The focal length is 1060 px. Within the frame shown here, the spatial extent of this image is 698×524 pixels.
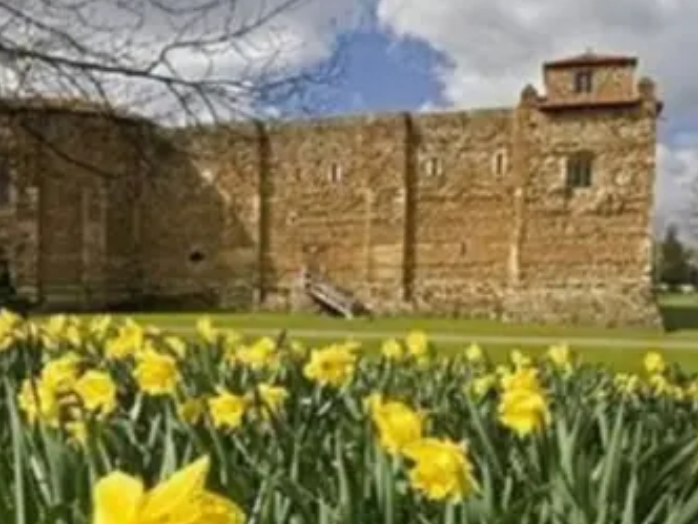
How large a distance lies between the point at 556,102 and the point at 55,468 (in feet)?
113

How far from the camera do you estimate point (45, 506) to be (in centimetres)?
180

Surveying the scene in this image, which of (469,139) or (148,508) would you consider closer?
(148,508)

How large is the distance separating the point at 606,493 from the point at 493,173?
34658mm

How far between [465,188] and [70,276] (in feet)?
47.4

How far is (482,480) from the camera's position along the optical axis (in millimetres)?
2281

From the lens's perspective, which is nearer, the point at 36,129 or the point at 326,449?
the point at 326,449

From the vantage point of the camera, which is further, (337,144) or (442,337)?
(337,144)

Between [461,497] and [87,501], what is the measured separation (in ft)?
2.21

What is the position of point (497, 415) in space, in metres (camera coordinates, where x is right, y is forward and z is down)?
(0.47, 3.34, 0.48)

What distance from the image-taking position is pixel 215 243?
38.5 m

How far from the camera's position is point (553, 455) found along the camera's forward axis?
2570mm

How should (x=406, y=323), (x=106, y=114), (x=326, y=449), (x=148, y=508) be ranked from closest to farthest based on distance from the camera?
(x=148, y=508)
(x=326, y=449)
(x=106, y=114)
(x=406, y=323)

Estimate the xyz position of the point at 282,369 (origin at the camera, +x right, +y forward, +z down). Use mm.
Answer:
(-270, 4318, 437)

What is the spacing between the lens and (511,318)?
35070 mm

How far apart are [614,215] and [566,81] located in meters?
4.73

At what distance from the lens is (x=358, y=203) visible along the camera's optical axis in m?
37.6

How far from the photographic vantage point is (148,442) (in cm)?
246

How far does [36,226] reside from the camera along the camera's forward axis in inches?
1491

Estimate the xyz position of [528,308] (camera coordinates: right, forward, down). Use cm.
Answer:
(595, 3527, 154)

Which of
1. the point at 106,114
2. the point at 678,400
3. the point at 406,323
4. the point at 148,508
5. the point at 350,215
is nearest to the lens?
the point at 148,508

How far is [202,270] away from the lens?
38503mm

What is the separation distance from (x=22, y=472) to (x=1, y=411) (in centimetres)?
130
